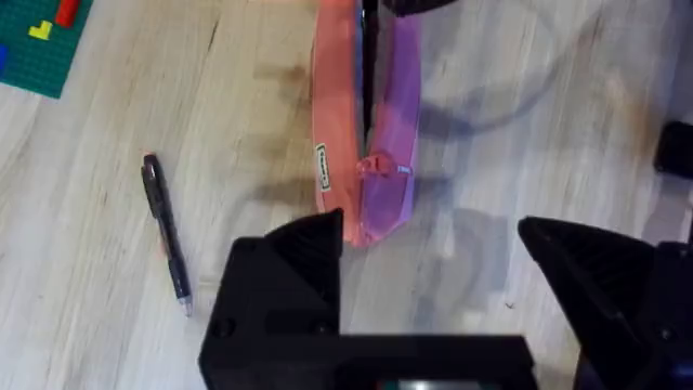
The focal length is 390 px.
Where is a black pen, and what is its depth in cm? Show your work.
Location: (165, 233)
Opposite edges: (146, 154), (190, 315)
Size in pixels = sqrt((190 - 146)^2 + (315 - 154)^2) = 167 px
Actual size ≈ 14.5 cm
Distance from the camera = focal length * actual size / size in pixels = 390 * 14.5 / 167 = 33.9 cm
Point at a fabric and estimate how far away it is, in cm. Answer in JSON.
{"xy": [384, 119], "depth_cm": 26.6}
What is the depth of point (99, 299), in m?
0.344
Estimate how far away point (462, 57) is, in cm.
35.5
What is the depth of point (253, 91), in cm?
35.5
